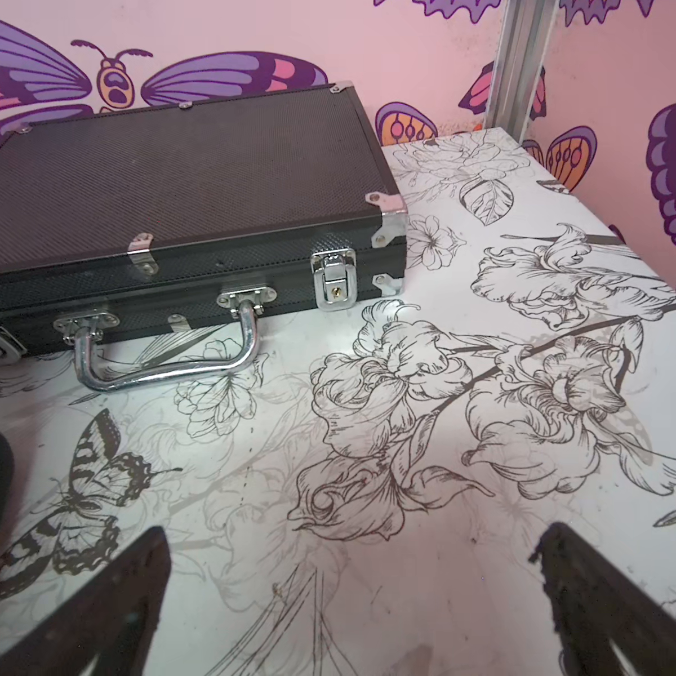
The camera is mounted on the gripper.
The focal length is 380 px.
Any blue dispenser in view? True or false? False
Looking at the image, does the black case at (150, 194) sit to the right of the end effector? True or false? False
